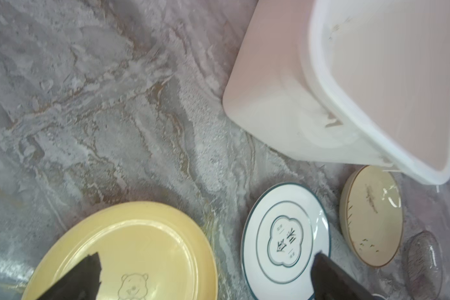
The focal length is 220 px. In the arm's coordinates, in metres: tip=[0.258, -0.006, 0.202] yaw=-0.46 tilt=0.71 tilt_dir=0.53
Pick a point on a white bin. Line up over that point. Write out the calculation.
White bin: at (338, 113)
Going straight down, the gripper lands at: (141, 205)
Offset right in the image ≈ 0.122 m
Offset up in the image ≈ 0.078 m
Image right, in the arm's axes = (cos(yaw), sin(yaw)) = (cos(-0.46), sin(-0.46)) = (0.896, -0.444)
Image up, in the arm's axes = (-sin(yaw), cos(yaw)) = (0.444, 0.896)
Move = offset right · image right + offset up · image up = 0.122 · (0.896, -0.444) + 0.078 · (0.444, 0.896) = (0.144, 0.016) m
New position = tip + move = (0.258, -0.006) + (0.144, 0.016) = (0.402, 0.010) m
Distance to move = √(0.144² + 0.016²) = 0.145 m
Lined up before the move (within 0.02 m)? 0.145 ≥ 0.02, so no
